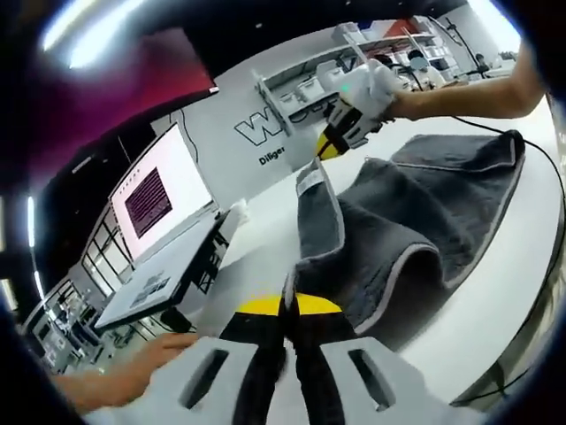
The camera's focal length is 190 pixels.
- How far into the scene is the point at x=256, y=320, counting from the camera? Answer in inches. A rough figure will do.
- About 3 inches from the camera.
- What's the depth of the point at x=360, y=161 in this frame? Answer in inches. A rough figure will do.
- Depth: 22 inches.
- From this vantage point, how far off is the point at x=294, y=60? Answer in inches. A rough figure will do.
- Roughly 93 inches.
